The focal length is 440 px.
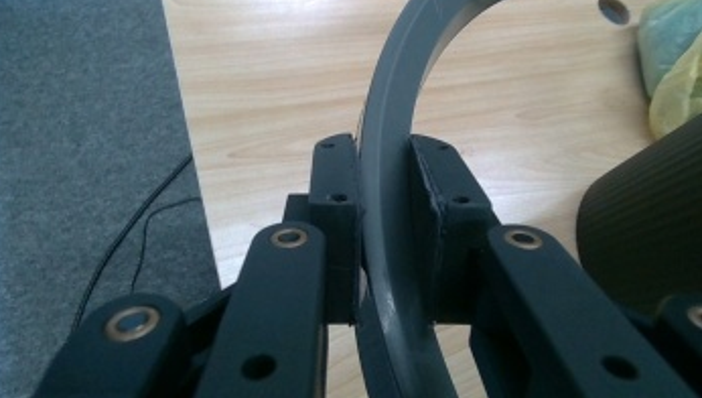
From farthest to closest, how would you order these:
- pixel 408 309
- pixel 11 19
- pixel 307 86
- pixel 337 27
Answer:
1. pixel 11 19
2. pixel 337 27
3. pixel 307 86
4. pixel 408 309

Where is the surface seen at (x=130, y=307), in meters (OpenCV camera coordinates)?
(-0.031, 0.015, 0.062)

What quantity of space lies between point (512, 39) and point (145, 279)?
0.80 m

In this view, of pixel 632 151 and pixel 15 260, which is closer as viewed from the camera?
pixel 632 151

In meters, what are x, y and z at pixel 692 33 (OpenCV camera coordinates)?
(0.364, -0.176, 0.456)

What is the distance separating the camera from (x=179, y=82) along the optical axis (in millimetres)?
380

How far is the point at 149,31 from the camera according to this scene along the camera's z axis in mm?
1102

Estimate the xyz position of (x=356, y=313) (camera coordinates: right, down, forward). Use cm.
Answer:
(0.1, 2.3, 8.9)

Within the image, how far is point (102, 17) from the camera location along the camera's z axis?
1.08 m

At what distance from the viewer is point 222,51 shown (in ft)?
1.31

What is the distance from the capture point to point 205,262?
93.6 centimetres

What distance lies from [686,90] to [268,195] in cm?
43.3

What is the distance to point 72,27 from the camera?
105.6 cm

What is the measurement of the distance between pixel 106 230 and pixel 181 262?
167mm

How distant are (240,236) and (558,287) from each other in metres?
0.30

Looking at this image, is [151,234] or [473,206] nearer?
[473,206]

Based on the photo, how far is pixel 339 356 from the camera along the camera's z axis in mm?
329

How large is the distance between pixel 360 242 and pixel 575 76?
0.51 meters

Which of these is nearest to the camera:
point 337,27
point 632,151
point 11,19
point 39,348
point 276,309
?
point 276,309

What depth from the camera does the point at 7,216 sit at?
0.88 metres

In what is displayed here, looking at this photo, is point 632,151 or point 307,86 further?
point 632,151

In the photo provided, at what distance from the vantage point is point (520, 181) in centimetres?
42.7

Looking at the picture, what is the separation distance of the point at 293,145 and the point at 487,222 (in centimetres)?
31.7
